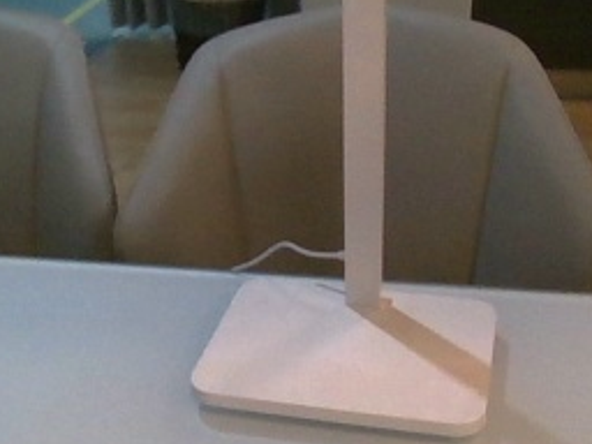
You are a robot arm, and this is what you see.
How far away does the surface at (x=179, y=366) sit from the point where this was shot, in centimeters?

73.4cm

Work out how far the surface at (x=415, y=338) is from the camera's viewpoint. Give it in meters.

0.709m

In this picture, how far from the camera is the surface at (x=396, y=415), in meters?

0.629m

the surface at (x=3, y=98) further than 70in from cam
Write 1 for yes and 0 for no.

0

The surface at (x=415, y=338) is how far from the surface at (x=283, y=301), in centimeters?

11.9cm

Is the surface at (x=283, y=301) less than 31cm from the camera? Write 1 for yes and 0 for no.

0

